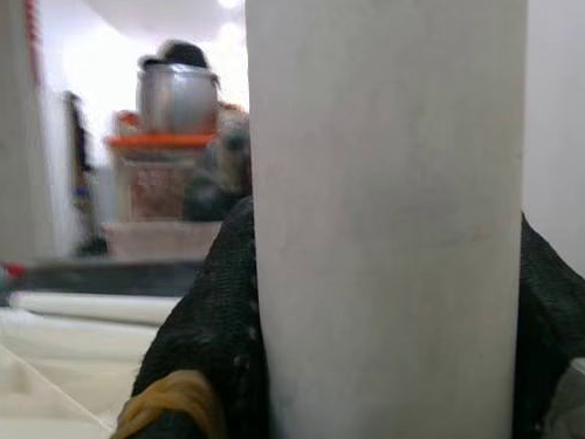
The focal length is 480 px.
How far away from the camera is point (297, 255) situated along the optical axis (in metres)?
0.06

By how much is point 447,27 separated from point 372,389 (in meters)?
0.04

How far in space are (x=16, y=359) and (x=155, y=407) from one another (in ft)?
2.10

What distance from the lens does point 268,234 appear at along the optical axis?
6.0 centimetres

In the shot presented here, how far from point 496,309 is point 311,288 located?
0.02m

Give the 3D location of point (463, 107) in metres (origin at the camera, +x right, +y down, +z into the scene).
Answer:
(0.019, -0.013, 0.052)

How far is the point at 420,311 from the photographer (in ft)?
0.17

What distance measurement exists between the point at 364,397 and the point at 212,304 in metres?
0.02

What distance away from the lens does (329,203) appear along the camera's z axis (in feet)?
0.18

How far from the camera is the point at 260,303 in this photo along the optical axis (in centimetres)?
6.3

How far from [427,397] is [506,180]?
1.07 inches

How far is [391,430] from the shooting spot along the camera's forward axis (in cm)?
5.5

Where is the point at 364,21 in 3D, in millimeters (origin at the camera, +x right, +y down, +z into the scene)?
(8, -22, 51)

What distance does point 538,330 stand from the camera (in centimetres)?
5.9

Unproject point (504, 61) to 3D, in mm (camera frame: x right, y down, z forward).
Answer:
(25, -19, 53)

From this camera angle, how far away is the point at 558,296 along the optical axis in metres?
0.06

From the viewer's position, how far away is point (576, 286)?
0.06 meters
